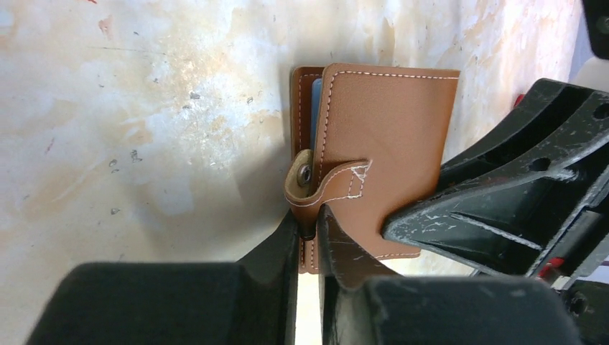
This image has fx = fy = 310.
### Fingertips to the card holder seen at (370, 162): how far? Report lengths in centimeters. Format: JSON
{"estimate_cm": 3.8}

